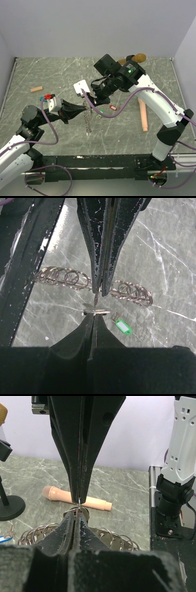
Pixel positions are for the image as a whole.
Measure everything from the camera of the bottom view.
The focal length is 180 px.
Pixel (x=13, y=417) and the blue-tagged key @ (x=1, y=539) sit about 58.5 cm from each other.
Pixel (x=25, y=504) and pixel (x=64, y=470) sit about 25.1 cm from each other.
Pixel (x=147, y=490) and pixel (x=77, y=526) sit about 59.4 cm from each other.
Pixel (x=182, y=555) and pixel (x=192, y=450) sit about 25.2 cm from each other.
